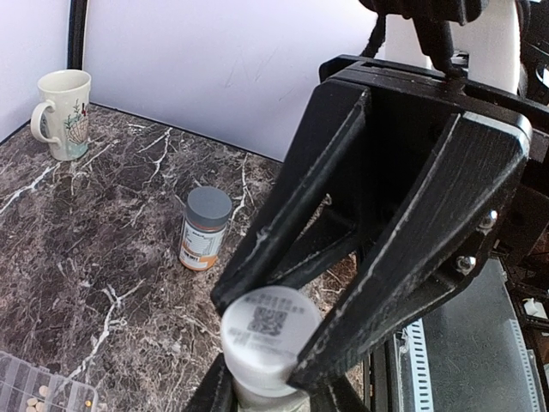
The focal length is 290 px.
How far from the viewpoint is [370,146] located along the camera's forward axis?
0.312ft

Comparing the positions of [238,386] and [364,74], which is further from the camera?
[364,74]

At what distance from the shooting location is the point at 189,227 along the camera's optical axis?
0.33 meters

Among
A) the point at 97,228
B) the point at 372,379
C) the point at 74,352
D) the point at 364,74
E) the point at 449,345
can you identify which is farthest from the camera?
the point at 449,345

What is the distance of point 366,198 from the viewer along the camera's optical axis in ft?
0.35

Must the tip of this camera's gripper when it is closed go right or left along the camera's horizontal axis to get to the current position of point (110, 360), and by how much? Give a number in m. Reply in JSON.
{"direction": "left", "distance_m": 0.173}

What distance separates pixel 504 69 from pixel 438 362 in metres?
0.47

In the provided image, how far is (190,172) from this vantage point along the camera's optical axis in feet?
1.68

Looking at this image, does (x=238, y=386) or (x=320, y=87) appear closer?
(x=238, y=386)

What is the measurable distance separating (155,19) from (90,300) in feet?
1.82

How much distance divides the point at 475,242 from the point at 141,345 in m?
0.33

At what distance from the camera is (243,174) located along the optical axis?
21.91 inches

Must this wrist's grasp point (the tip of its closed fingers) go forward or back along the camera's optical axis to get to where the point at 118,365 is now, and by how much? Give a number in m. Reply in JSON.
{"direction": "forward", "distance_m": 0.167}

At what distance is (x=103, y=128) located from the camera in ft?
1.71

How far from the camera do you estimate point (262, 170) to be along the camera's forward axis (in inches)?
23.08

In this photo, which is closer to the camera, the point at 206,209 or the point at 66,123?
the point at 206,209

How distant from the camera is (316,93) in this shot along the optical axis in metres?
0.09

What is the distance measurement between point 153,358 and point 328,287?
10.61 inches

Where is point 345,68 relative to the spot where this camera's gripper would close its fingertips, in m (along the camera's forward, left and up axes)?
(0.007, -0.027, 0.106)

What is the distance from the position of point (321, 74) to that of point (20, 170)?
517mm

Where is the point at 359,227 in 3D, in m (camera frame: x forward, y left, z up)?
(0.111, -0.036, -0.008)

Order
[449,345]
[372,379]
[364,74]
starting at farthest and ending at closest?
[449,345] > [372,379] > [364,74]

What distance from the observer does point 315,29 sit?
0.50 meters

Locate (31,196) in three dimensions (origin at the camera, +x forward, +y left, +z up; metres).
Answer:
(0.355, 0.366, 0.016)

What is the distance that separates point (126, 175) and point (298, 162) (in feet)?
1.47

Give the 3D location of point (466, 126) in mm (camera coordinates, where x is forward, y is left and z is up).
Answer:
(60, -50, 20)

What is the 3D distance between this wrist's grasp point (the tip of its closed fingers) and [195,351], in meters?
0.25
